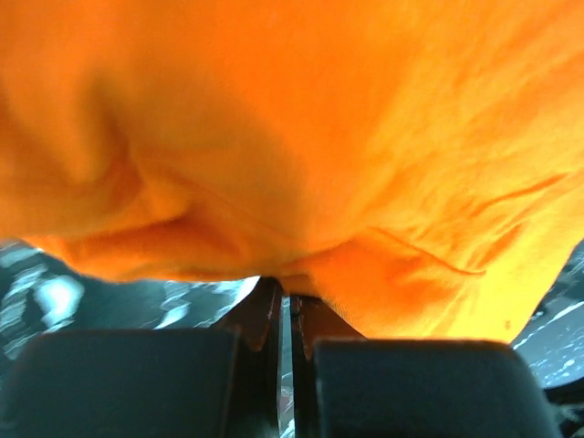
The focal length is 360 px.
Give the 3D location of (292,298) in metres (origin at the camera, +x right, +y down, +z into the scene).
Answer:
(0.000, 0.022, 0.103)

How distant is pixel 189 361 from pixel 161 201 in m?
0.076

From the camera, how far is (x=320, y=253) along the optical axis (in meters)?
0.123

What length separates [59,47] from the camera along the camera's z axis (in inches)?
2.86

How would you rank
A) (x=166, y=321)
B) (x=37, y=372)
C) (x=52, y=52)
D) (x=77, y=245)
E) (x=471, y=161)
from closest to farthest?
(x=37, y=372) < (x=52, y=52) < (x=77, y=245) < (x=471, y=161) < (x=166, y=321)

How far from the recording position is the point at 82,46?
7.3cm

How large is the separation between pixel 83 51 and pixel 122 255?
0.177ft

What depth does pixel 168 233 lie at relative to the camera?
10.5 centimetres

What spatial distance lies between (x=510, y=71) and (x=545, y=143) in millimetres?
39

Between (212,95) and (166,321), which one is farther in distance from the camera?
(166,321)

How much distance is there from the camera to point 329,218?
4.57 inches

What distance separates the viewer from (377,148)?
4.43 inches

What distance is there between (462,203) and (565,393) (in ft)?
1.153

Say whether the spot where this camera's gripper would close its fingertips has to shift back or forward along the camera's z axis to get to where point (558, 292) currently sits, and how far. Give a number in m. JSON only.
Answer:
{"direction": "forward", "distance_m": 0.112}

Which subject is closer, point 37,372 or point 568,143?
point 37,372

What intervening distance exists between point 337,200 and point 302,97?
0.035 m

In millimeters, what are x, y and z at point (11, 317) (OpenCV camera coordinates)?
(-101, 34, 126)

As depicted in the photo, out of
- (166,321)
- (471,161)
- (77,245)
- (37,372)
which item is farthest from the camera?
(166,321)

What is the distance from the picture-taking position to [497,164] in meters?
0.138

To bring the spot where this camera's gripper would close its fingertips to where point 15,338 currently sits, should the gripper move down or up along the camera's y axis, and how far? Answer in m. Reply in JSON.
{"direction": "down", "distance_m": 0.025}

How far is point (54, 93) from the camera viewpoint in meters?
0.077

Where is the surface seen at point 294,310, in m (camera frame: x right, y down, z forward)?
(0.000, 0.024, 0.095)

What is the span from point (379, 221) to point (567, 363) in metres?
0.499

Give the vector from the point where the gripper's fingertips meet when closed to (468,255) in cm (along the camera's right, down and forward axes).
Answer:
(8.0, -0.5, 0.8)

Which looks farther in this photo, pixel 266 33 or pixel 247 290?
pixel 247 290

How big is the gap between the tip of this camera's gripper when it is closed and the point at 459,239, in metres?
0.073

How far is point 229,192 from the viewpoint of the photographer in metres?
0.104
